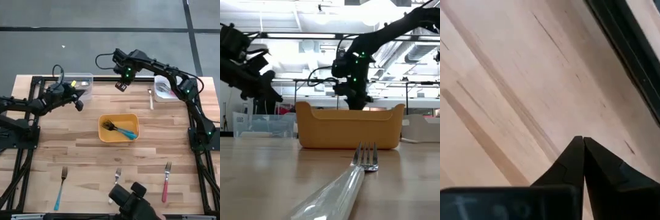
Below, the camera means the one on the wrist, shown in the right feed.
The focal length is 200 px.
* **vertical TCP jog to the black frame rail at x=654, y=91 in wrist frame:** 0.6 inches up.
* **lateral correction for the black frame rail at x=654, y=91:** Right.
* **approach-axis distance from the jaw tips to the black frame rail at x=654, y=91:** 2.1 inches.
